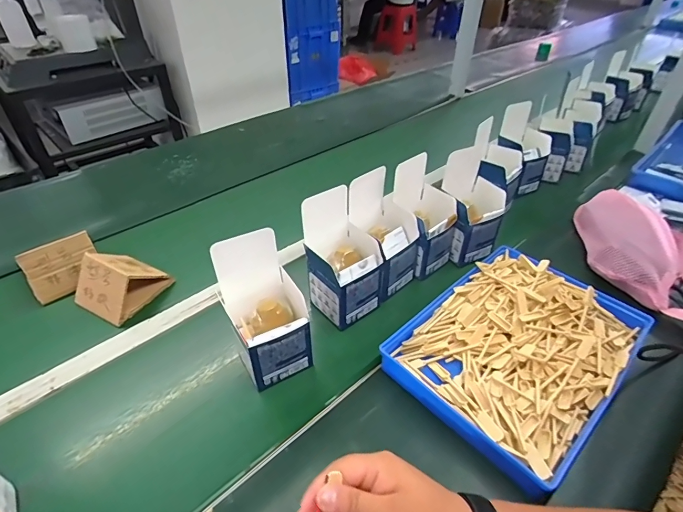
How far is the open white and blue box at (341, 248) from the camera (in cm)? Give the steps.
Edges: (334, 188), (350, 325)
Real size ~ 20.3 cm
Size in pixels = sqrt((350 - 334)**2 + (325 - 188)**2) = 138 px
Focal length ~ 400 px
Distance from the camera = focal length * real size / size in pixels = 400 * 20.3 / 138 = 58.8 cm
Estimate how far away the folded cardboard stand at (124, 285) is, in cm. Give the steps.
Edges: (84, 253), (164, 290)
Real size ~ 13.8 cm
Size in pixels = sqrt((164 - 84)**2 + (290 - 253)**2) = 88 px
Distance from the camera = focal length * real size / size in pixels = 400 * 13.8 / 88 = 62.7 cm
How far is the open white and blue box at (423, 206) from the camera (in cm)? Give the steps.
Edges: (412, 157), (444, 265)
Real size ~ 18.7 cm
Size in pixels = sqrt((444 - 412)**2 + (265 - 157)**2) = 113 px
Distance from the camera = focal length * real size / size in pixels = 400 * 18.7 / 113 = 66.2 cm
